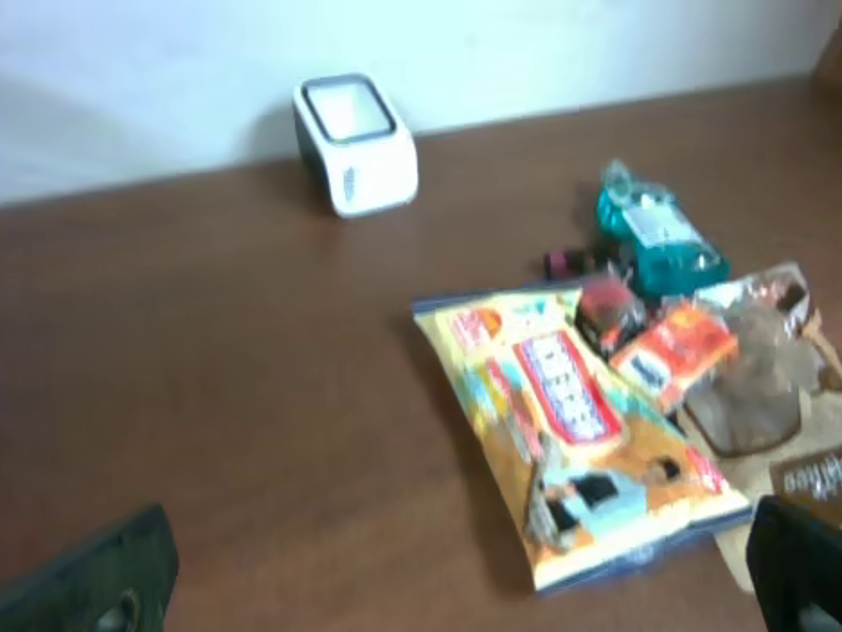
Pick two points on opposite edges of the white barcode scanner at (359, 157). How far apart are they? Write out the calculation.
Real span ≈ 13.8 cm
Opposite edges: (337, 76), (375, 212)
Apparent span = sqrt((375 - 337)^2 + (212 - 76)^2) = 141 px
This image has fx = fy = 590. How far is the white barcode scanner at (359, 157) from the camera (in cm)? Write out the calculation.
Distance from the camera = focal length * real span / apparent span = 590 * 13.8 / 141 = 57.7 cm
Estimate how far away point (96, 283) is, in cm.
47.0
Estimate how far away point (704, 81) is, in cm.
86.2
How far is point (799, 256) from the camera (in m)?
0.57
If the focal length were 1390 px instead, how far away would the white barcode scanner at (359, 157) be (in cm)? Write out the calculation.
Distance from the camera = focal length * real span / apparent span = 1390 * 13.8 / 141 = 136.0 cm
